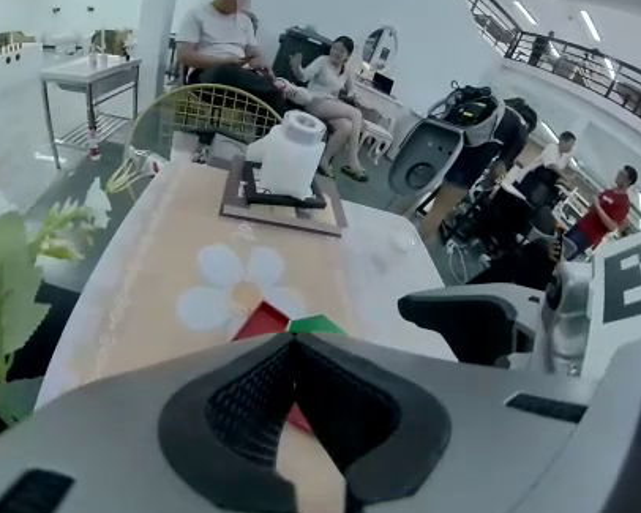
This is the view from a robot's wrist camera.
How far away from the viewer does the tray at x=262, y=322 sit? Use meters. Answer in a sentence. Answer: The distance between the lens and the tray at x=262, y=322 is 0.294 meters.
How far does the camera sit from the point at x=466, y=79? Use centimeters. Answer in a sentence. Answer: The range from the camera to the point at x=466, y=79 is 269.2 centimeters.
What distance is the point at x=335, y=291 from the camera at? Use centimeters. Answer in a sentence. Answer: Looking through the camera, the point at x=335, y=291 is about 38.1 centimeters away.
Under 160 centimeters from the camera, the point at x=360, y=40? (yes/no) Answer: no
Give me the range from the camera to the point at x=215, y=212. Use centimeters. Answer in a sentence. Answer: Looking through the camera, the point at x=215, y=212 is about 37.5 centimeters away.
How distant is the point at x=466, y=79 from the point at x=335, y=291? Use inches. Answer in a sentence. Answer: The distance separating the point at x=335, y=291 and the point at x=466, y=79 is roughly 161.6 inches.
